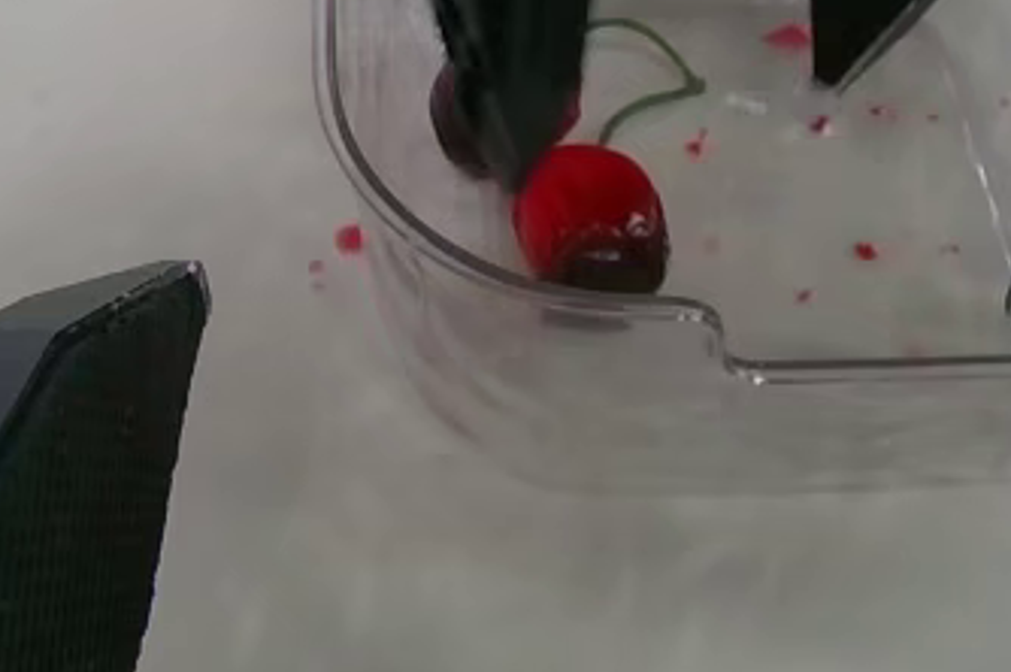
Set the gripper width for the cherry at pixel (x=585, y=213): how wide is it?
[A] 0.029m
[B] 0.053m
[C] 0.100m
-> [A] 0.029m
Between the cherry at pixel (x=585, y=213) and the green stem at pixel (x=612, y=122), what's closest to the camera?
[A] the cherry
[B] the green stem
-> [A] the cherry
dist the green stem at pixel (x=612, y=122) to the cherry at pixel (x=585, y=213)?
[A] 0.042m
[B] 0.089m
-> [A] 0.042m
